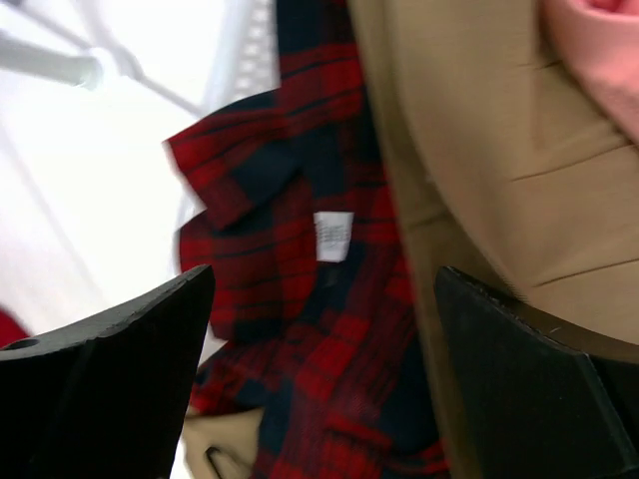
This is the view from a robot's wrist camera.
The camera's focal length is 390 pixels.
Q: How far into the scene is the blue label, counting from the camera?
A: I can't answer that: there isn't a blue label in the photo.
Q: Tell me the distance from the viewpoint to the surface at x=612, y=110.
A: About 138 millimetres
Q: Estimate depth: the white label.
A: About 235 millimetres
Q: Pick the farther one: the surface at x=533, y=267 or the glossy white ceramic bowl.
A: No glossy white ceramic bowl in view, so I can't say.
